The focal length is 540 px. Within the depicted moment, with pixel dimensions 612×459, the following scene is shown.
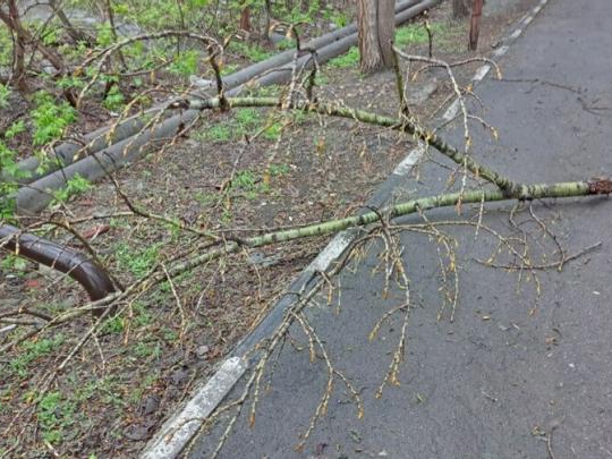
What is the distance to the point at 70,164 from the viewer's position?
4.94 metres

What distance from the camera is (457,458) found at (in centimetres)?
250

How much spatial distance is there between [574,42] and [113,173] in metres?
7.25

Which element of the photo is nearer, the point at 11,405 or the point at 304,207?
the point at 11,405

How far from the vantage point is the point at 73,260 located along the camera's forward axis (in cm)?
306

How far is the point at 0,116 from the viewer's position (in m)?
5.81

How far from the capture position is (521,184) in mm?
4488

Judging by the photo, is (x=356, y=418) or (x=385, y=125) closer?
(x=356, y=418)

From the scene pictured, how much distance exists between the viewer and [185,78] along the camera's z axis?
22.7 ft

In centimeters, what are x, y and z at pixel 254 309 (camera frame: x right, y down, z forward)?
(-33, 51, 347)

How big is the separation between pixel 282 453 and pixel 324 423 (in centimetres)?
26

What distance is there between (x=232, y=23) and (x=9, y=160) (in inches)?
197

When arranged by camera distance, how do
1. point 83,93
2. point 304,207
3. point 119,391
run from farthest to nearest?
1. point 304,207
2. point 119,391
3. point 83,93

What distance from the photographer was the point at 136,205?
4.59 metres

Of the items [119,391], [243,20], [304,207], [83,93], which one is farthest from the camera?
[243,20]

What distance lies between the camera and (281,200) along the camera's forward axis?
462cm

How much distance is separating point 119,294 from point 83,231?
1.87 meters

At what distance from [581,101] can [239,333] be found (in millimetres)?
5137

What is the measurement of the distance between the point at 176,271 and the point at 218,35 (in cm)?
611

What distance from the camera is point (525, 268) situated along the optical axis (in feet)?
11.9

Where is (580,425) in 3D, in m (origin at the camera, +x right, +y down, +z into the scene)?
(1.36, 0.97, 2.59)

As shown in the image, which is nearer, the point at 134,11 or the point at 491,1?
the point at 134,11

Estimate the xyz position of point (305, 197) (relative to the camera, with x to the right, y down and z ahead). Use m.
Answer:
(0.00, -0.27, 4.66)
